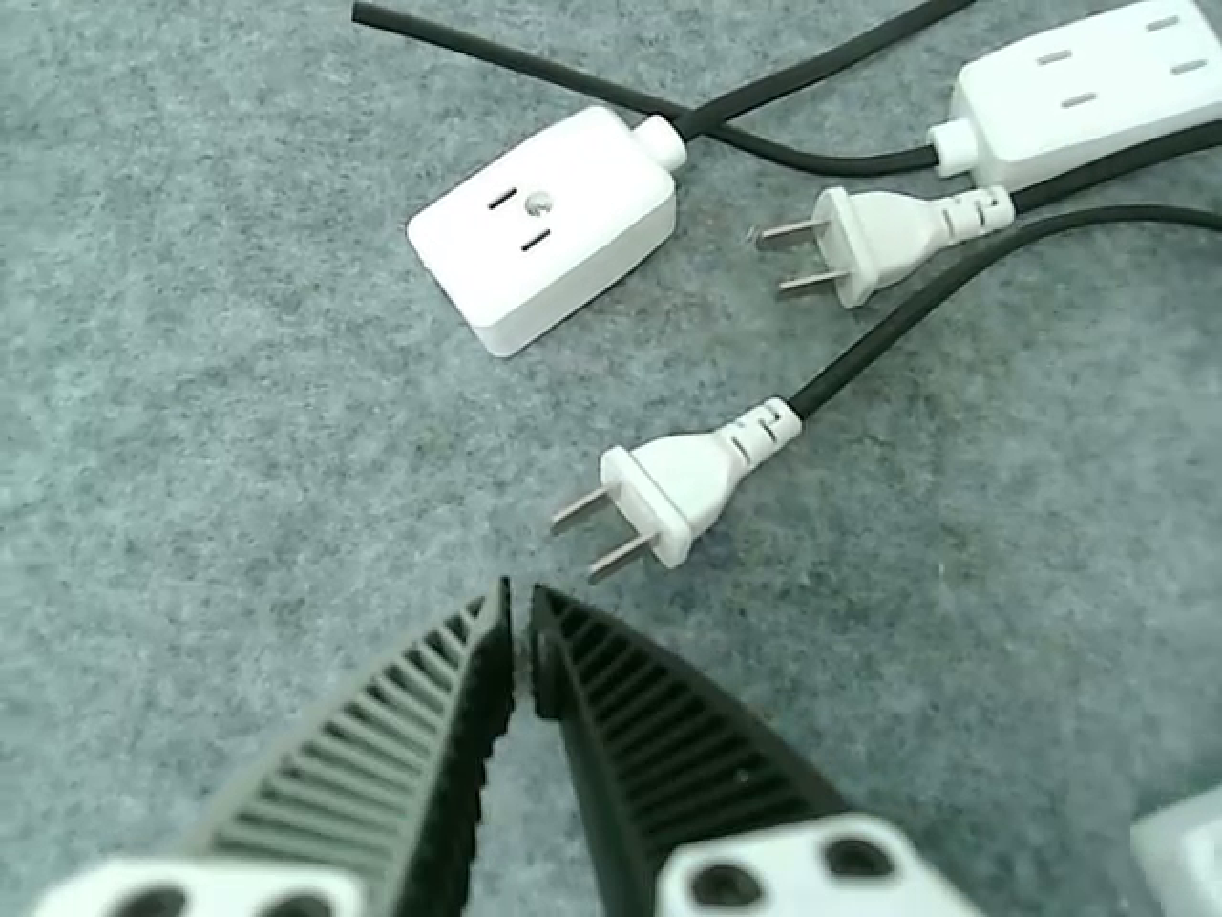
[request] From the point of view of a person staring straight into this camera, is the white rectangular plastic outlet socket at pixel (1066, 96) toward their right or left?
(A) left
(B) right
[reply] (A) left
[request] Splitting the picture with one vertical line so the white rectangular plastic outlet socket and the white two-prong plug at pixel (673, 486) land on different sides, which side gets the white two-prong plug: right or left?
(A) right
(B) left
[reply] (B) left
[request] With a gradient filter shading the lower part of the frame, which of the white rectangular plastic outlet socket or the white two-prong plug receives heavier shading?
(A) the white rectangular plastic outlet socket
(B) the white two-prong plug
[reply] (B) the white two-prong plug
